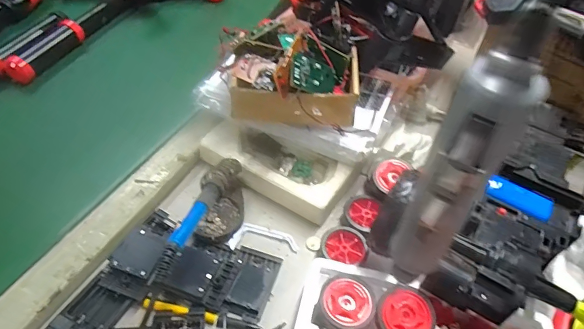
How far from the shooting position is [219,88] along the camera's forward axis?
57.2 centimetres

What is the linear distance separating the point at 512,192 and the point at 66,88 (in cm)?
70.5

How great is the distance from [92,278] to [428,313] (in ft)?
1.195

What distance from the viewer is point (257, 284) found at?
0.449 m

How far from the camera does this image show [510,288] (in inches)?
13.87

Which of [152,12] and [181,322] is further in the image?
[152,12]

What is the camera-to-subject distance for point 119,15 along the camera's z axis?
0.801m

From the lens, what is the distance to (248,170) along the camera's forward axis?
529 mm

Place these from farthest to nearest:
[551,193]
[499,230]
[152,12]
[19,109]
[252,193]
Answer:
[152,12]
[19,109]
[252,193]
[551,193]
[499,230]

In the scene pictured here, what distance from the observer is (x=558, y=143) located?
0.517 meters

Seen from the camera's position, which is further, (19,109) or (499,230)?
(19,109)

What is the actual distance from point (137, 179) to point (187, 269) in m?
0.152

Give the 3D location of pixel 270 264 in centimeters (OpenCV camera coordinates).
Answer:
(-2.5, 11.8, 47.3)

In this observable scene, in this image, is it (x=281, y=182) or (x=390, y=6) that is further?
(x=390, y=6)

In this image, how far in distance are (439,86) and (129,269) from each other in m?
0.596

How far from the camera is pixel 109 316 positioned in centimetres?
42.1

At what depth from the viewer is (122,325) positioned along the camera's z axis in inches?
16.50

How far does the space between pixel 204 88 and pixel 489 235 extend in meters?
0.400

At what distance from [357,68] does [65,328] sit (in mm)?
446

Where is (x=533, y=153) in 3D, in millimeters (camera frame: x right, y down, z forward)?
(300, -14, 499)

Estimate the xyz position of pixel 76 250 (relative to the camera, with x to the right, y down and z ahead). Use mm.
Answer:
(-246, 98, 458)

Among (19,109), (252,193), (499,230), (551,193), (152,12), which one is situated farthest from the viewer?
(152,12)

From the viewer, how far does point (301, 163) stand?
562 mm
